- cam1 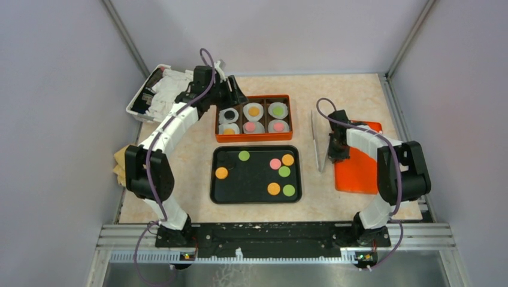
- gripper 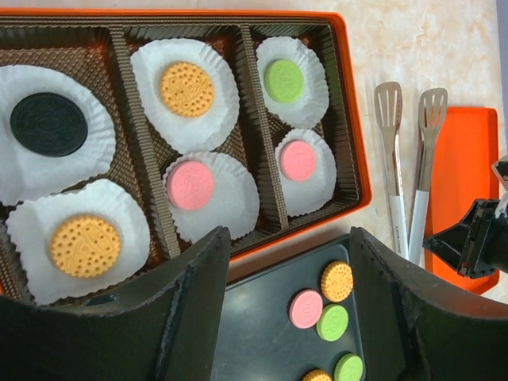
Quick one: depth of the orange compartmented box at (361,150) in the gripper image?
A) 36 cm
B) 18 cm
A) 36 cm
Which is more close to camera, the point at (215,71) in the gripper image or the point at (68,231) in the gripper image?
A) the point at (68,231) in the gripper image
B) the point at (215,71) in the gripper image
A) the point at (68,231) in the gripper image
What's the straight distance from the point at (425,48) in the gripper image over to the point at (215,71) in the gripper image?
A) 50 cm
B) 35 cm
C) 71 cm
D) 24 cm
B) 35 cm
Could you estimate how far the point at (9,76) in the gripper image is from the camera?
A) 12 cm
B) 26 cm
B) 26 cm
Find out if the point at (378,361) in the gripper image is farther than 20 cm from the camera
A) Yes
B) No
B) No
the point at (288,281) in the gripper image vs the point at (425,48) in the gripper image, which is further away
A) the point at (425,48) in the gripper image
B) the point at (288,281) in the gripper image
A) the point at (425,48) in the gripper image
